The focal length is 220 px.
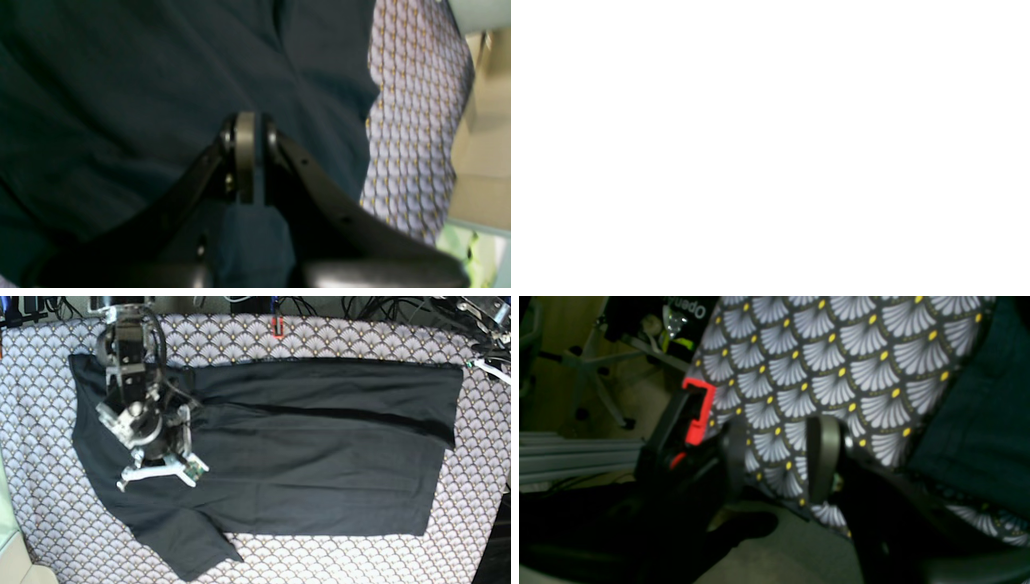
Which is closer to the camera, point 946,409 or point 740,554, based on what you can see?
point 946,409

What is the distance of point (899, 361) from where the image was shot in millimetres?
146

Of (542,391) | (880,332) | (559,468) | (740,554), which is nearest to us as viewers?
(880,332)

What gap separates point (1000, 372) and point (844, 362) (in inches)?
3.56

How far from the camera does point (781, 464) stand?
0.171 m

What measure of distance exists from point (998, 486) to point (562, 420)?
2245 millimetres

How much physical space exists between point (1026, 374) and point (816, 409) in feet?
0.402

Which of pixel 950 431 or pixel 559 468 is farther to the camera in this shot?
pixel 559 468

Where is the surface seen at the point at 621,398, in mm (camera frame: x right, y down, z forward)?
(-996, -277, 1364)

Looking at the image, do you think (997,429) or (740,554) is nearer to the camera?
(997,429)

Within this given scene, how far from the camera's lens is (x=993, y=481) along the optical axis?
0.125 m

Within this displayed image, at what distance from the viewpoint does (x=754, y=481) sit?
0.180 m

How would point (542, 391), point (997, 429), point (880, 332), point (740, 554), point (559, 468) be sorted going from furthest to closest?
1. point (542, 391)
2. point (740, 554)
3. point (559, 468)
4. point (880, 332)
5. point (997, 429)

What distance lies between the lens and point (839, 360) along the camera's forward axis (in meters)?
0.159

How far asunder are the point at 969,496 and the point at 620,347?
1729mm

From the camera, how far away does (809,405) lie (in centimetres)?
16.6

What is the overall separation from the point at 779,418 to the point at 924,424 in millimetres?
100

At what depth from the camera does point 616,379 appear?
1.383m

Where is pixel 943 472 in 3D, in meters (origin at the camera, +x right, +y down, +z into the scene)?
(0.103, 0.019, 0.134)

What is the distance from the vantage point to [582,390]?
4.542 feet

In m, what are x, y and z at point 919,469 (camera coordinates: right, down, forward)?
(0.090, 0.018, 0.139)

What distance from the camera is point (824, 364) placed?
0.532ft

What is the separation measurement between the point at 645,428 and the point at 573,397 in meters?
0.634
